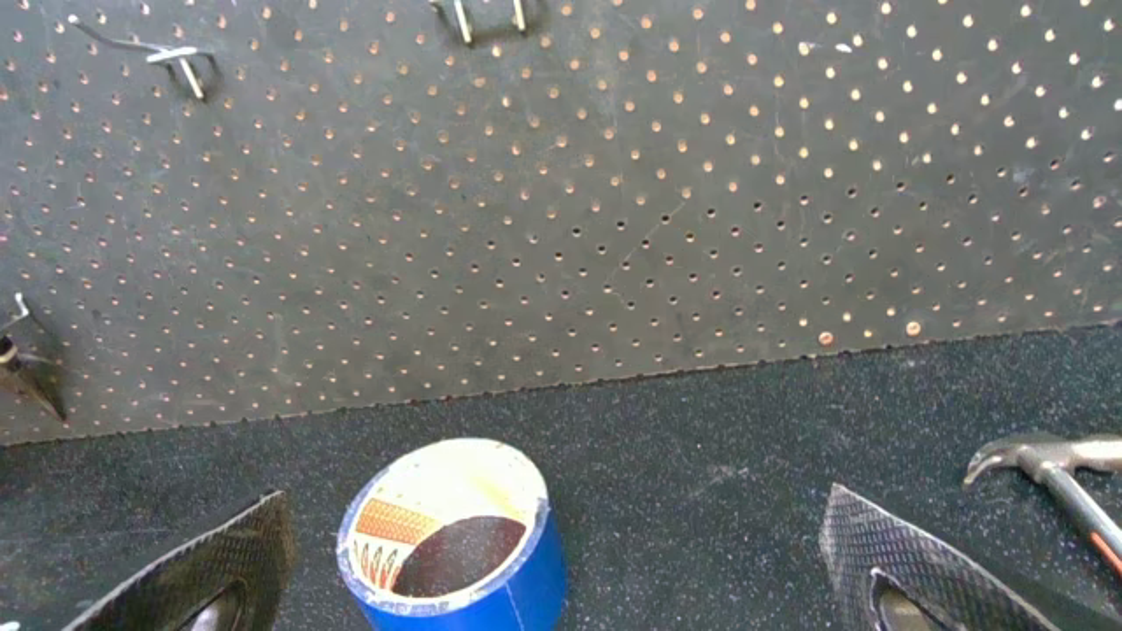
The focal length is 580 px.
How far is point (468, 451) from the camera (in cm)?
26.9
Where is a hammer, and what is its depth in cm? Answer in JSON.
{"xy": [1049, 456], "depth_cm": 25.5}
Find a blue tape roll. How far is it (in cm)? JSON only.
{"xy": [516, 602], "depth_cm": 21.3}
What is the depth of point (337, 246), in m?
0.348
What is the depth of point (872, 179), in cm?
30.5
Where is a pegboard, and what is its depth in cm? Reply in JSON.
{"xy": [668, 184], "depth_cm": 31.5}
